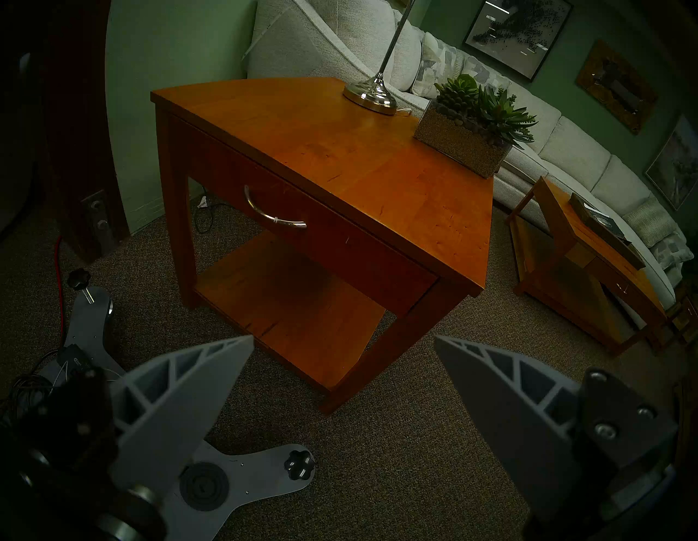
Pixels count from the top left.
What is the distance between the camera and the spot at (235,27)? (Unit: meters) Roughly 0.757 m from the viewpoint.
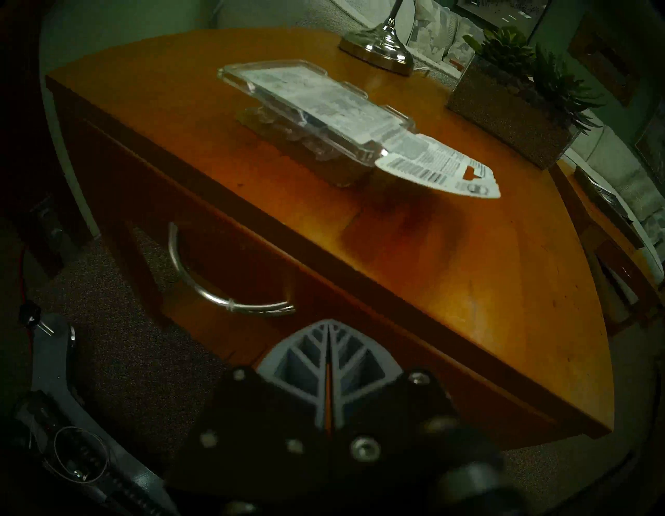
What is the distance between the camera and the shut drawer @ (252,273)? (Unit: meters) Roughly 0.161 m from the viewpoint.
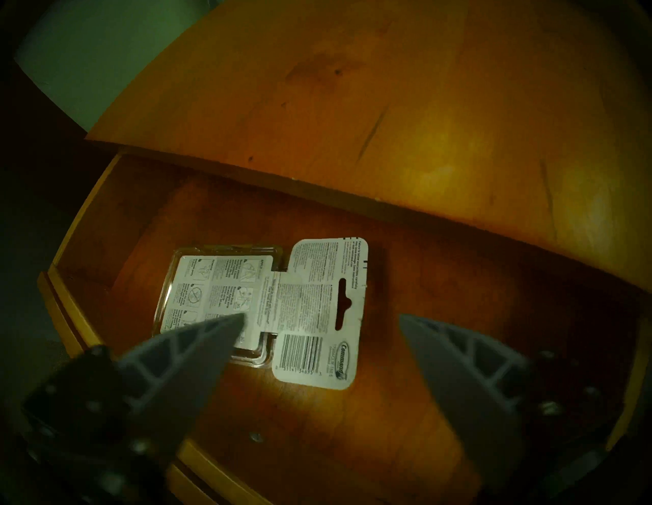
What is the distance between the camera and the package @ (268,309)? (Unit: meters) Roughly 0.169 m from the viewpoint.
